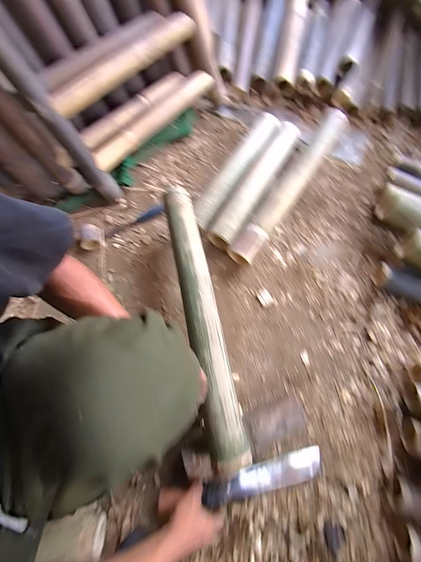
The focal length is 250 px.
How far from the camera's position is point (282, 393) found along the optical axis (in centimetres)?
60.3

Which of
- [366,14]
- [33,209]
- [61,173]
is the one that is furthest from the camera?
[366,14]

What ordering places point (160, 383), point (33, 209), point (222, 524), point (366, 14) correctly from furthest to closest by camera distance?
point (366, 14), point (222, 524), point (33, 209), point (160, 383)

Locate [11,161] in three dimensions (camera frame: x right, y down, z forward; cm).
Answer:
(-52.9, -32.3, 65.3)

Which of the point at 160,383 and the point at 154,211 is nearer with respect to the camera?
the point at 160,383

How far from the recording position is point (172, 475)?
0.555 meters

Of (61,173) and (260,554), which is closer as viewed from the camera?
(260,554)

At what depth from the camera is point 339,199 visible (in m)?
0.768

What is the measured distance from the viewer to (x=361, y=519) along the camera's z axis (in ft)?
1.675

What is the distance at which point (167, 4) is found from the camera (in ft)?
2.136

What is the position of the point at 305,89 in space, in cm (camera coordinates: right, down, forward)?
(33.8, -68.1, 81.2)

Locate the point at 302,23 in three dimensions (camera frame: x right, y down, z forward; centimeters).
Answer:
(35.5, -99.0, 86.0)

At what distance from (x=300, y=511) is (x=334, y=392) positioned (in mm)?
245

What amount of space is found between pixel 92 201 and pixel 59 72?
0.322 m

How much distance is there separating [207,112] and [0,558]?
1.133 metres

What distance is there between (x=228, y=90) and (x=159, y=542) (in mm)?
1190

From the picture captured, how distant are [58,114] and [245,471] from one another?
932 mm

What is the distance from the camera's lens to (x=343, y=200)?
77.0 centimetres

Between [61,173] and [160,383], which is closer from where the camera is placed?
[160,383]

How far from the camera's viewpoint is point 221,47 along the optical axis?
95.7cm

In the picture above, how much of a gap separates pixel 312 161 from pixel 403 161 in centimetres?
32.5

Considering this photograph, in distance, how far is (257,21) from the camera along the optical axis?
3.250ft

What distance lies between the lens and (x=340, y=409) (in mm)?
580
